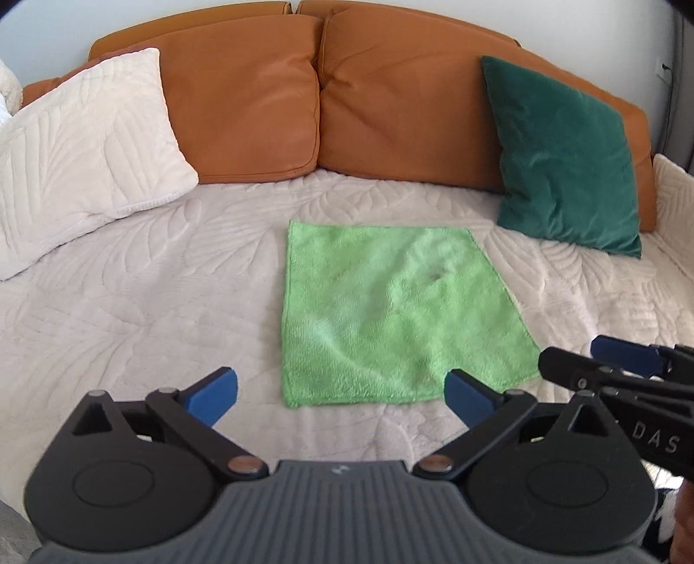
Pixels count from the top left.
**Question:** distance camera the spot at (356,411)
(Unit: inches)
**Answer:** 9.0

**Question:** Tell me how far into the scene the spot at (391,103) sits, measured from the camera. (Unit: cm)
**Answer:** 52.4

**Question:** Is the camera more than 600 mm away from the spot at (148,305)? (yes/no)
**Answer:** no

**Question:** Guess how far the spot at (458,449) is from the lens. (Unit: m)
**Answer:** 0.065

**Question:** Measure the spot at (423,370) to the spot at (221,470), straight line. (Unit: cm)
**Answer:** 21.7

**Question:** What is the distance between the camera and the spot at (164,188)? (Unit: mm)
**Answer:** 399

